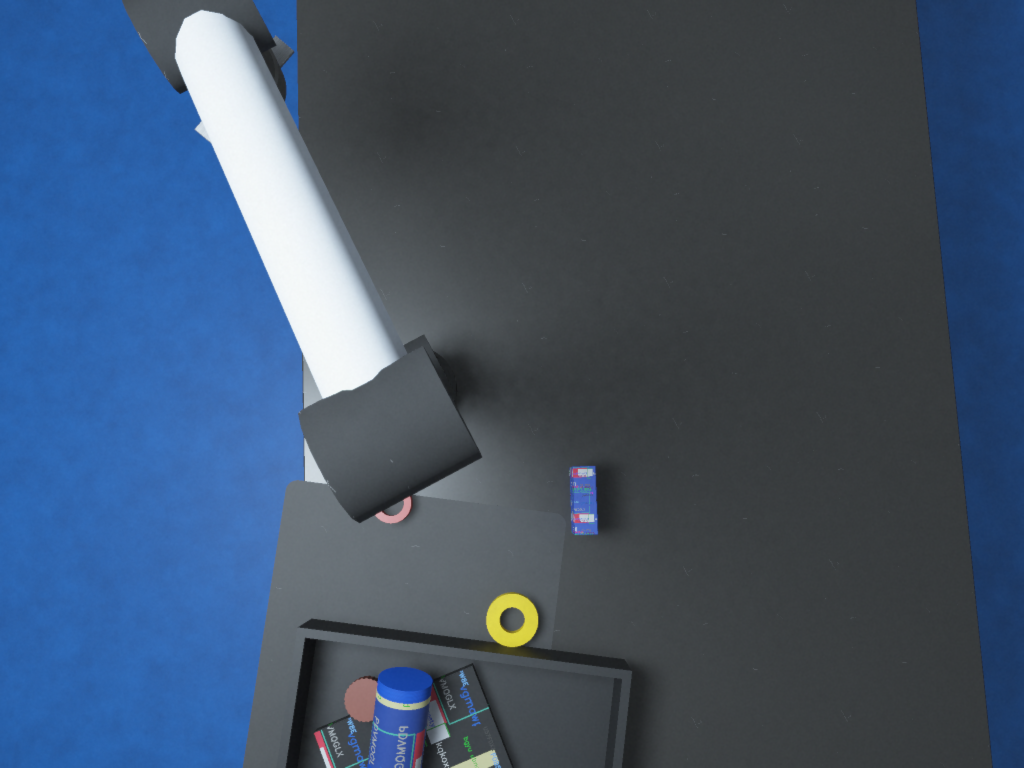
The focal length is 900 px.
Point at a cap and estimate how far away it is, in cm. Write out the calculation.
Pixel: (361, 698)
Edge pixels: (357, 719), (362, 677)
Size in pixels = sqrt((362 - 357)^2 + (719 - 677)^2) = 42 px
Physical size ≈ 5.1 cm
Depth = focal length * physical size / size in pixels = 900 * 5.1 / 42 = 109.3 cm
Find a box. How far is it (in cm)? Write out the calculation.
Pixel: (583, 500)
Edge pixels: (582, 466), (584, 534)
Size in pixels = sqrt((584 - 582)^2 + (534 - 466)^2) = 68 px
Physical size ≈ 8.2 cm
Depth = focal length * physical size / size in pixels = 900 * 8.2 / 68 = 108.5 cm
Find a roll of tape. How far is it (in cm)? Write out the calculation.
Pixel: (500, 630)
Edge pixels: (486, 619), (537, 619)
Size in pixels = 537 - 486 = 51 px
Physical size ≈ 6.4 cm
Depth = focal length * physical size / size in pixels = 900 * 6.4 / 51 = 112.9 cm
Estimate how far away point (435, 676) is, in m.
1.138
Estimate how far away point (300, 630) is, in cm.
107.5
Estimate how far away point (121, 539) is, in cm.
199.9
